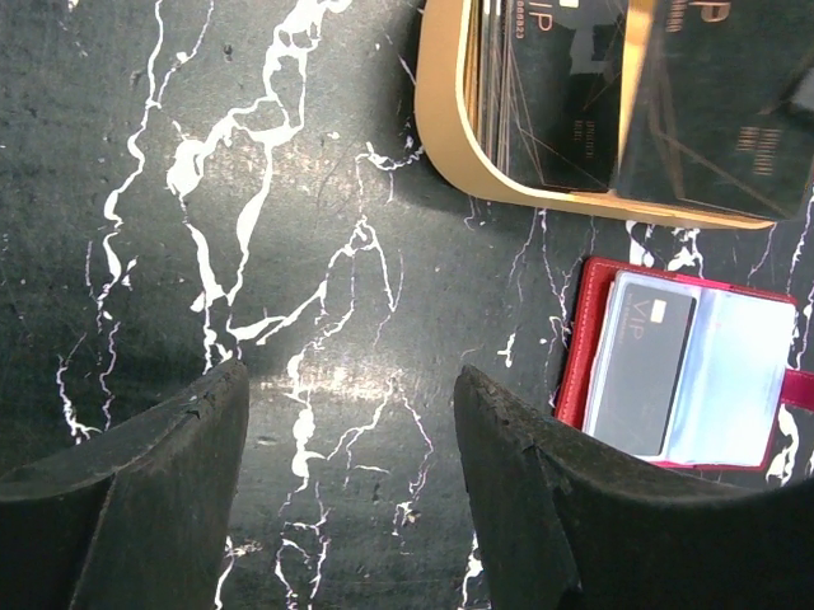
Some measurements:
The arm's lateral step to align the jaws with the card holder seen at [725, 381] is 20 centimeters to the right.
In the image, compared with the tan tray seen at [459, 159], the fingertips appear lower.
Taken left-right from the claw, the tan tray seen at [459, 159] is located 4 centimeters to the right.
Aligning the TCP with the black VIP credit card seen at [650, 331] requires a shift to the right.
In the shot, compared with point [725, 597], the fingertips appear higher.
